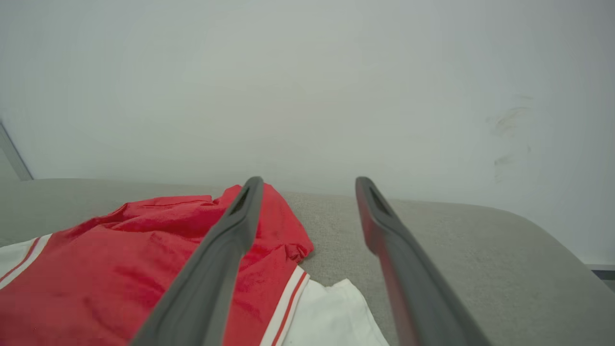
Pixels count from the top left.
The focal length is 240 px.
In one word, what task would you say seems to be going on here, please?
Folding

Figure out whether the point at (108, 12) or the point at (104, 331) is nearer the camera.
The point at (104, 331), by the look of it.

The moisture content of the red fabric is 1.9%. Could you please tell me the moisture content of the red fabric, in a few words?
1.9%

Say the depth of the garment at (120, 268).
24.4 cm.

Find the real distance, not the image one, between the garment at (120, 268) and the point at (414, 38).
The distance is about 58.7 cm.

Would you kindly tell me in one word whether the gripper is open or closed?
Open

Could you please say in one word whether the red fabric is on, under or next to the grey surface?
On

